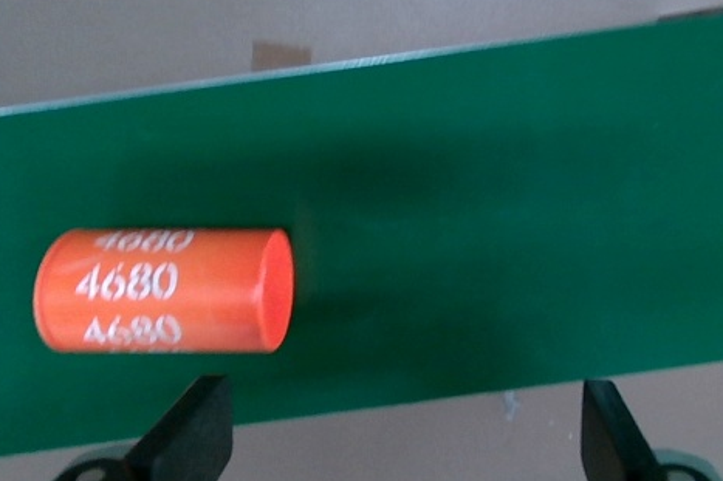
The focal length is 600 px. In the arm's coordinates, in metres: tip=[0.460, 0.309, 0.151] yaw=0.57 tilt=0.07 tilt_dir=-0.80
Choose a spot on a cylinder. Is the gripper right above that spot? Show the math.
Cylinder: pixel (129, 289)
Spot straight below the gripper: (420, 282)
Error right in the image ~ -0.099 m
Error up in the image ~ 0.012 m
Image right, in the arm's axes = (cos(yaw), sin(yaw)) = (cos(0.57), sin(0.57)) = (0.842, 0.540)
Image up, in the arm's axes = (-sin(yaw), cos(yaw)) = (-0.540, 0.842)
Move = error right * image right + error up * image up = -0.099 * (0.842, 0.540) + 0.012 * (-0.540, 0.842) = (-0.090, -0.043) m
Goal = tip + move = (0.460, 0.309) + (-0.090, -0.043) = (0.370, 0.266) m
Length of the move = sqrt((-0.090)**2 + (-0.043)**2) = 0.100 m
Lined up (within 0.02 m)? 0.100 >= 0.02, so no
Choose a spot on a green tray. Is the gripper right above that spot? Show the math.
Green tray: pixel (706, 189)
Spot straight below the gripper: (420, 282)
Error right in the image ~ 0.118 m
Error up in the image ~ 0.037 m
Image right, in the arm's axes = (cos(yaw), sin(yaw)) = (cos(0.57), sin(0.57)) = (0.842, 0.540)
Image up, in the arm's axes = (-sin(yaw), cos(yaw)) = (-0.540, 0.842)
Move = error right * image right + error up * image up = 0.118 * (0.842, 0.540) + 0.037 * (-0.540, 0.842) = (0.079, 0.095) m
Goal = tip + move = (0.460, 0.309) + (0.079, 0.095) = (0.539, 0.404) m
Length of the move = sqrt(0.079**2 + 0.095**2) = 0.124 m
Lined up (within 0.02 m)? 0.124 >= 0.02, so no
